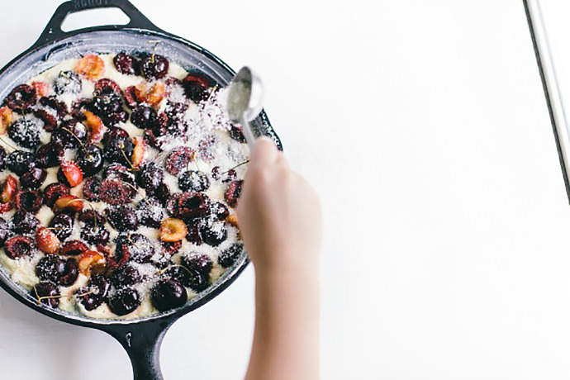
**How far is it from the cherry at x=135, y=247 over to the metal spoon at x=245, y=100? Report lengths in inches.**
I get 6.7 in.

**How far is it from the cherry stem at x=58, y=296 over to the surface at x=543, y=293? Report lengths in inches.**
I get 16.7 in.

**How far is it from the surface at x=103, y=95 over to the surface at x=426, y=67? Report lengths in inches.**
I get 11.8 in.

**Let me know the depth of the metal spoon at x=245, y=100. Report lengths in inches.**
Maybe 26.1 in.

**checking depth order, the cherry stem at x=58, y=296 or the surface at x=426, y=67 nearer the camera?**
The cherry stem at x=58, y=296 is nearer the lens.

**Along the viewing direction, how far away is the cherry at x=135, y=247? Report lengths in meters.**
Maybe 0.753 m.

